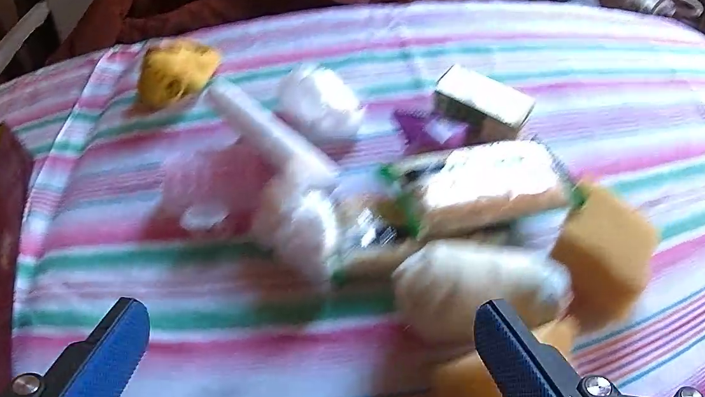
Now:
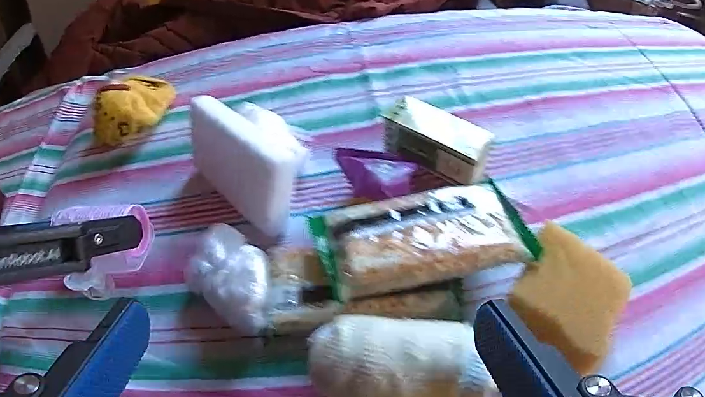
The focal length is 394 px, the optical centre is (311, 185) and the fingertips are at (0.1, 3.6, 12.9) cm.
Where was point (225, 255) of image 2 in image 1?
[290, 206]
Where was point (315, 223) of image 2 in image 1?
[383, 172]
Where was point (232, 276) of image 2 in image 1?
[299, 226]
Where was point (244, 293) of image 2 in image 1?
[313, 240]
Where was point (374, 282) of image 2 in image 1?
[446, 221]
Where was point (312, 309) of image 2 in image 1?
[386, 249]
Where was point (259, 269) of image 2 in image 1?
[326, 218]
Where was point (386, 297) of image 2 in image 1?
[456, 236]
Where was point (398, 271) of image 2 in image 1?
[467, 211]
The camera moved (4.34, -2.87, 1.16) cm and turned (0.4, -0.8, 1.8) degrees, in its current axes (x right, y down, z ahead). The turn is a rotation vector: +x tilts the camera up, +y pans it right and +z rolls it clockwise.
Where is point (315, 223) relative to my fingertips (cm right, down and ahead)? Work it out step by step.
Same point in image 1: (383, 172)
Lens distortion: small
Corrected for the turn = (383, 172) rotated by (-0.4, 0.8, -1.8) degrees = (388, 172)
Disparity in x = 388 - 315 = 73 px
Pixels from centre = 388 - 311 = 77 px
Depth = (focal length * move right - pixels from centre * move ahead) / disparity = (394 * 4.34 - 77 * 1.16) / 73 = (1709.96 - 89.32) / 73 = 1620.64 / 73 = 22.2 cm
Right of the camera = (x - centre x) * depth / focal length = (315 - 311) * 22.2 / 394 = 0.2 cm
Down from the camera = (y - centre y) * depth / focal length = (223 - 185) * 22.2 / 394 = 2.1 cm
Offset = (right, down, depth) - fingertips = (0.2, 2.1, 22.2) - (0.1, 3.6, 12.9) = (0.1, -1.5, 9.3) cm
Between the fingers? no
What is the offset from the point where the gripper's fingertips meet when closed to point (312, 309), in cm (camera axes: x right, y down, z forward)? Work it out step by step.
Same point in image 1: (386, 249)
Lens distortion: small
Corrected for the turn = (386, 249) rotated by (-0.4, 0.8, -1.8) degrees = (394, 250)
Disparity in x = 394 - 312 = 82 px
Pixels from centre = 394 - 311 = 83 px
Depth = (focal length * move right - pixels from centre * move ahead) / disparity = (394 * 4.34 - 83 * 1.16) / 82 = (1709.96 - 96.28) / 82 = 1613.68 / 82 = 19.7 cm
Right of the camera ~ 0.1 cm
Down from the camera ~ 6.4 cm
Offset = (right, down, depth) - fingertips = (0.1, 6.4, 19.7) - (0.1, 3.6, 12.9) = (0.0, 2.8, 6.8) cm
Between the fingers? no
